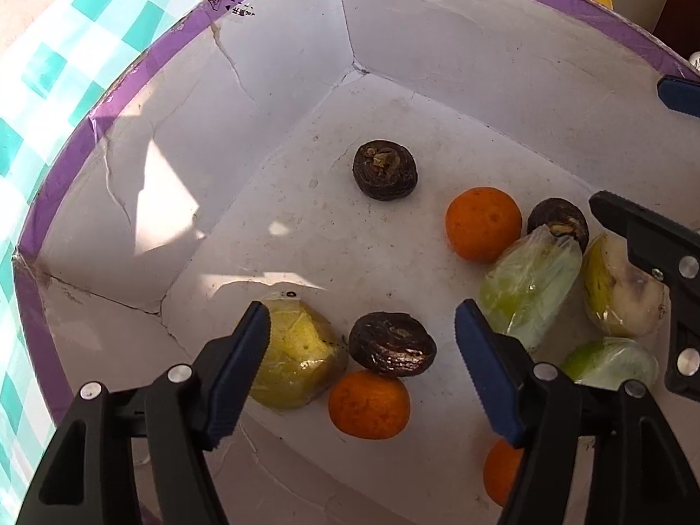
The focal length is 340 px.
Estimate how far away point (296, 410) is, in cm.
15.8
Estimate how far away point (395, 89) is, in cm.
23.6
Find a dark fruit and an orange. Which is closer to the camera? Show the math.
Dark fruit: pixel (384, 168), depth ≈ 18.6 cm
Orange: pixel (484, 220), depth ≈ 15.7 cm
Comparison: 15.7 < 18.6
Closer to the camera: orange
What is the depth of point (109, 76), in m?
0.27
